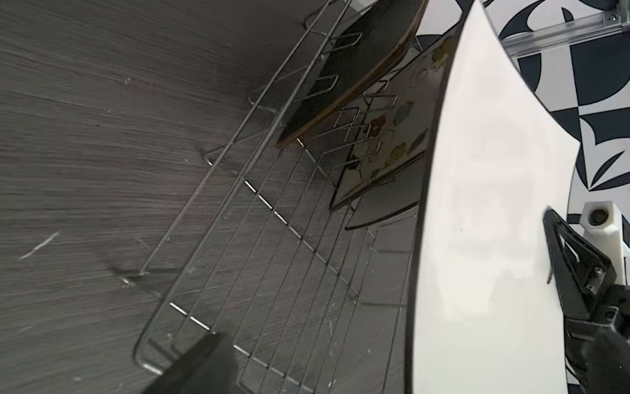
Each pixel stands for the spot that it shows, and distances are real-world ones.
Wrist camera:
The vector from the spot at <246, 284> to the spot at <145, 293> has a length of 9.4 cm.
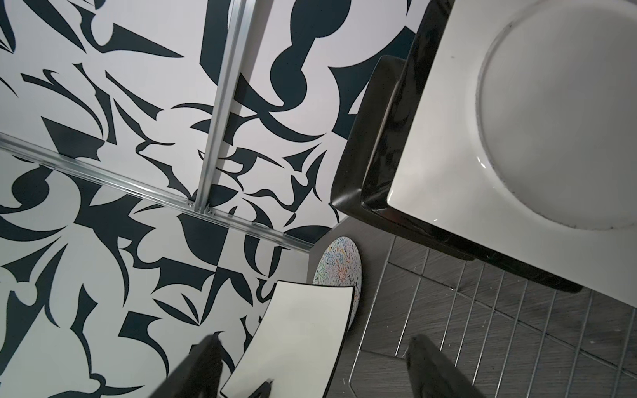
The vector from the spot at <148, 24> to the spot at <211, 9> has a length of 11.9 cm.
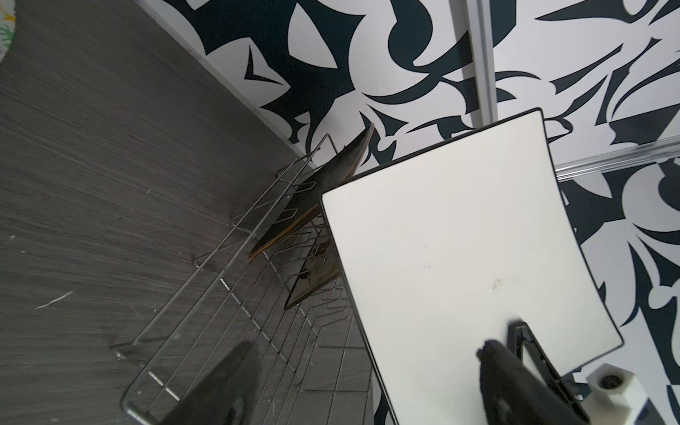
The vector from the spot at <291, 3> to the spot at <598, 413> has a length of 56.3 cm.
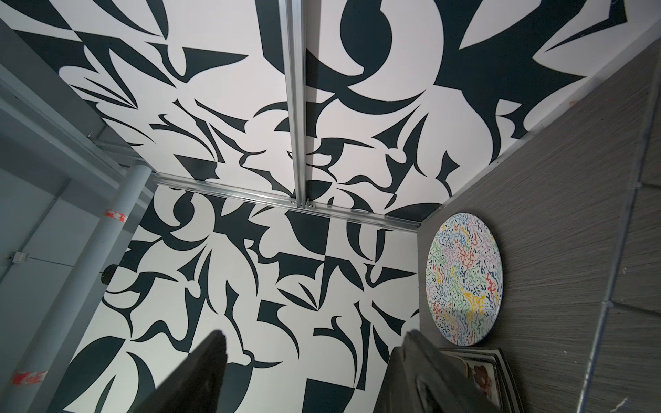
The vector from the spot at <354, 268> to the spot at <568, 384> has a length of 51.9 cm.
